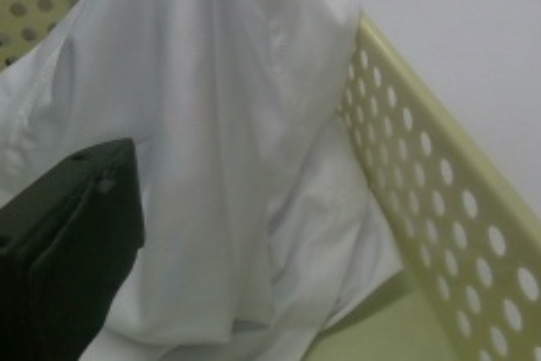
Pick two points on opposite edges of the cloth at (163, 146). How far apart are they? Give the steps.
Physical size ≈ 15.7 cm
Edge pixels: (50, 32), (335, 321)
Apparent size = √((335 − 50)² + (321 − 32)²) = 406 px
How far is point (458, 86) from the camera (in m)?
0.32
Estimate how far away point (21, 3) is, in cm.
27.3
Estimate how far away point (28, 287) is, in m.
0.06
